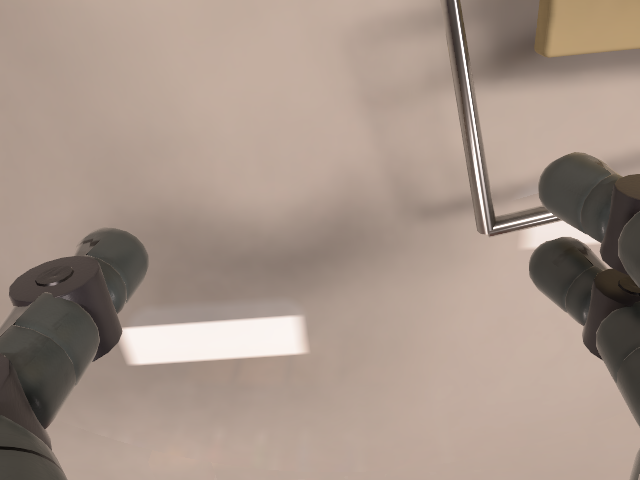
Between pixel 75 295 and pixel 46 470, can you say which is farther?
pixel 75 295

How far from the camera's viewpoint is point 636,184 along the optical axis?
0.097m

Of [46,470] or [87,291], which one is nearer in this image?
[46,470]

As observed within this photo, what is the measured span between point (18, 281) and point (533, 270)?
0.122m

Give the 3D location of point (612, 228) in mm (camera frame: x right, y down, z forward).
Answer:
(59, -2, 98)

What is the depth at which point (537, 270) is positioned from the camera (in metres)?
0.126

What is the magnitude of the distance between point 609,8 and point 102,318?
172mm

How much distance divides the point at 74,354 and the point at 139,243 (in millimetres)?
39

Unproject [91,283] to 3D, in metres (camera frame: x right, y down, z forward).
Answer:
(-0.049, 0.009, 0.104)

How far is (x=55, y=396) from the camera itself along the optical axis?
88 millimetres

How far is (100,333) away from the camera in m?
0.108

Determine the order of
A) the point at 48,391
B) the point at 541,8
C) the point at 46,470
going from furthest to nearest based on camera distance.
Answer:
the point at 541,8
the point at 48,391
the point at 46,470

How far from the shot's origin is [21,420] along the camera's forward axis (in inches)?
3.14

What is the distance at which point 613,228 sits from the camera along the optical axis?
0.098 metres

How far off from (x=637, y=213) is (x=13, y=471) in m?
0.108

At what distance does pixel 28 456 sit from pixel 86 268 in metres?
0.049

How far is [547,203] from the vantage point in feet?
0.381

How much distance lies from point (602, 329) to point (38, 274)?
121 mm

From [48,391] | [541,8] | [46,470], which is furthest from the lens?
[541,8]

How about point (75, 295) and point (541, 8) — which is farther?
point (541, 8)

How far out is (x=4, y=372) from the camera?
7.9 cm

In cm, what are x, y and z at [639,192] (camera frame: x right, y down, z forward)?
(6.1, -0.9, 9.4)

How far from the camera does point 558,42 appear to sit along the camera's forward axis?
0.524 feet
